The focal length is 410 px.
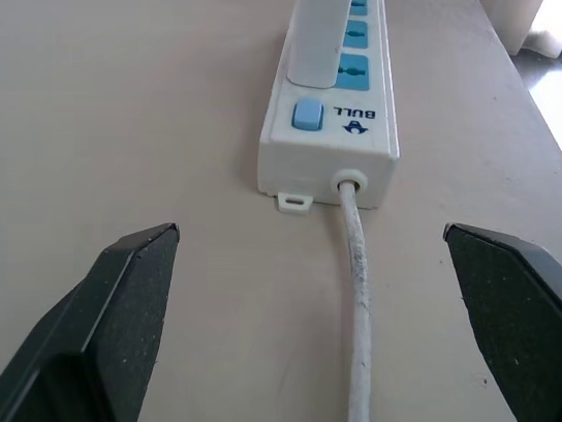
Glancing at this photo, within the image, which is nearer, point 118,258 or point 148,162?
point 118,258

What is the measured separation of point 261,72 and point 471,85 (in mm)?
133

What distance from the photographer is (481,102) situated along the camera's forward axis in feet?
0.810

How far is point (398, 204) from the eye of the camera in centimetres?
19.1

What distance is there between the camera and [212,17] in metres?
0.304

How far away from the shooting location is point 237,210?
0.600ft

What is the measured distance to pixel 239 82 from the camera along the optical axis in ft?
0.808

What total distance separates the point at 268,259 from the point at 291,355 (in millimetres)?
41

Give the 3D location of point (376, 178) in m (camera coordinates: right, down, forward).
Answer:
(0.040, -0.014, 0.171)

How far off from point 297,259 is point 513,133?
0.499ft

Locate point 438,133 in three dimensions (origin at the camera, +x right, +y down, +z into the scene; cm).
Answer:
(8.6, -4.2, 22.5)

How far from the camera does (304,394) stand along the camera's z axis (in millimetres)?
131

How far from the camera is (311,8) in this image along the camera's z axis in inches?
6.47

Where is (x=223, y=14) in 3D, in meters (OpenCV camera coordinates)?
(-0.043, -0.149, 0.306)

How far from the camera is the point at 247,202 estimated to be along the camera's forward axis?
186mm

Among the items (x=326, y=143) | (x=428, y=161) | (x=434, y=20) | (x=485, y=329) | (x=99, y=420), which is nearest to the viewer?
(x=99, y=420)

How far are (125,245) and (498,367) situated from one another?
78 millimetres

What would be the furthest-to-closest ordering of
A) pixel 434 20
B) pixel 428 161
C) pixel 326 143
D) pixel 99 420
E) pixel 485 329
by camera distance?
pixel 434 20 → pixel 428 161 → pixel 326 143 → pixel 485 329 → pixel 99 420

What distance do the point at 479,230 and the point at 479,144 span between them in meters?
0.149

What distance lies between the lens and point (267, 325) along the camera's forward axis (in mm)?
146

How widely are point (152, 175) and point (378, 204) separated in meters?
0.106

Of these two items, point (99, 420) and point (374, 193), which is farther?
point (374, 193)
